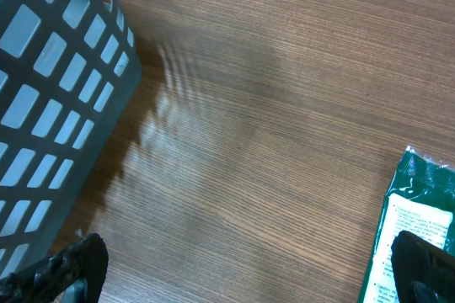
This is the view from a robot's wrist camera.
<question>Suppose you drive the end effector forward by 81mm. Would you still come up short of the green packet?
Options: No | Yes</question>
<answer>Yes</answer>
<question>Work out how far left or right the green packet is from the claw.
Options: 169mm right | 169mm left</question>
<answer>169mm right</answer>
